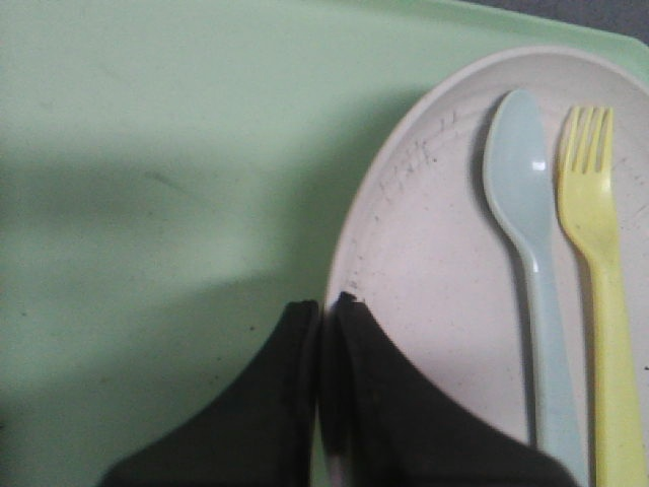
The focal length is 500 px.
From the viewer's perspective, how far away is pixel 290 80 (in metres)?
0.193

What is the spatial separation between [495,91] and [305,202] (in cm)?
8.0

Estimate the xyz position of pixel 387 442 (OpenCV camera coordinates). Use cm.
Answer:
(0.8, 2.9, 6.5)

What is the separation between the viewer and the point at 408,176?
17.0 centimetres

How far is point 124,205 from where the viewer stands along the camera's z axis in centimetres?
15.2

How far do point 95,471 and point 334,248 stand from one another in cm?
9.7

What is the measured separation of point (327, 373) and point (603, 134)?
0.158 meters

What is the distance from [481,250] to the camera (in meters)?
0.185

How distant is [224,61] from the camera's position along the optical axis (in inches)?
7.19

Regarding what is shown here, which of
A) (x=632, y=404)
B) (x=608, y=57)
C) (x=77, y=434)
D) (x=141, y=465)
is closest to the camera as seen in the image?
(x=141, y=465)

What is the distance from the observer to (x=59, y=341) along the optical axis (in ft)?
0.440

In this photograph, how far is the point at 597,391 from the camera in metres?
0.196

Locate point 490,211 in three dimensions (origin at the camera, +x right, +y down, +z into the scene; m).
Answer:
(0.063, -0.004, 0.189)

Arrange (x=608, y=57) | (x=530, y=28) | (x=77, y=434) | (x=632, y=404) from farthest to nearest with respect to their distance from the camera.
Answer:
1. (x=608, y=57)
2. (x=530, y=28)
3. (x=632, y=404)
4. (x=77, y=434)

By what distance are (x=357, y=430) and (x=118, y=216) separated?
0.336ft

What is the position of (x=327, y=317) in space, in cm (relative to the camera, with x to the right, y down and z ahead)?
(0.0, 2.3, 12.1)

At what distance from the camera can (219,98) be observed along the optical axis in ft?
0.581

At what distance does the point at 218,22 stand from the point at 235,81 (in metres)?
0.024

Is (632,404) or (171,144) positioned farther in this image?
(632,404)

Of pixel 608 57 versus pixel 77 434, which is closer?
pixel 77 434

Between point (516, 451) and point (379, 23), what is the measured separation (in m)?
0.199

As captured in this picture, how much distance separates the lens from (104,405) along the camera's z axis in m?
0.134

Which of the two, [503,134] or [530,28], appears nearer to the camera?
[503,134]
